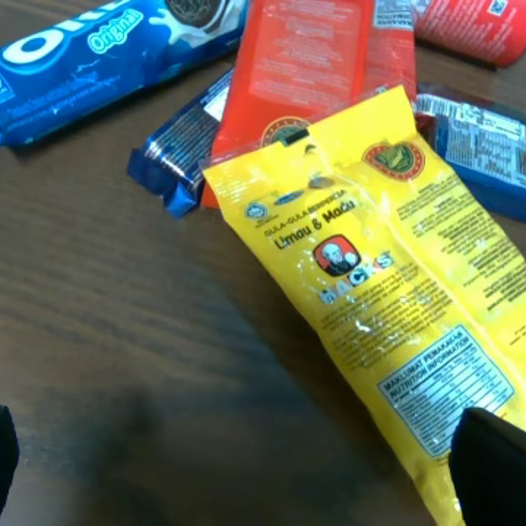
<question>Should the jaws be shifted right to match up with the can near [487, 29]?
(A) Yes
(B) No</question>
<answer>A</answer>
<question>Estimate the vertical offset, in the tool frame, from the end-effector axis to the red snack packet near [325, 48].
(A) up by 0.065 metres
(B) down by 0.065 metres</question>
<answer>A</answer>
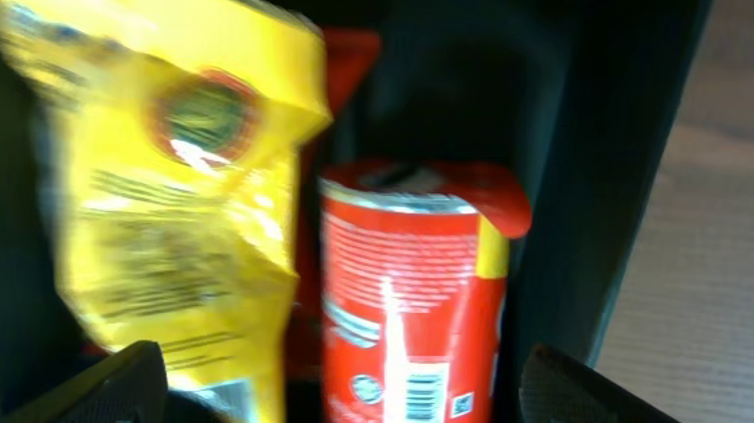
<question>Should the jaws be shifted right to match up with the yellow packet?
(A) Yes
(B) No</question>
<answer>B</answer>
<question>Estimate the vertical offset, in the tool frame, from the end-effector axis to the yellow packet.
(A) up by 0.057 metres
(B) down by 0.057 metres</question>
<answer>A</answer>
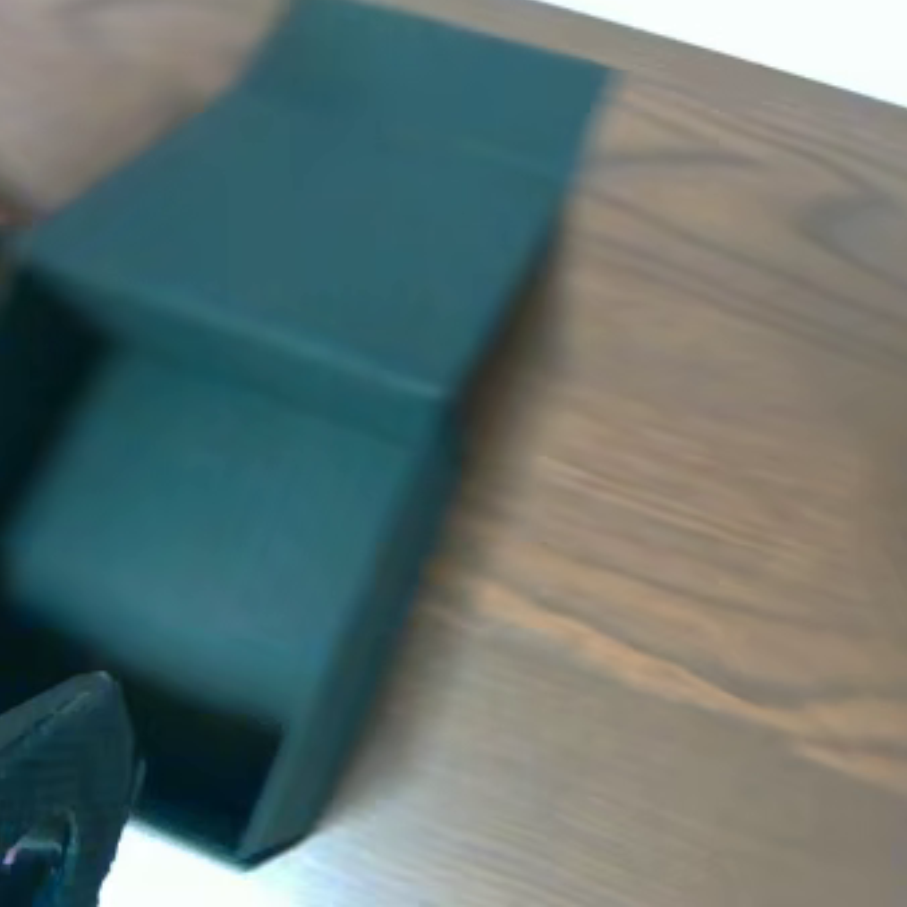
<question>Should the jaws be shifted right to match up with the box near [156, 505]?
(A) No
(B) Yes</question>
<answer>A</answer>
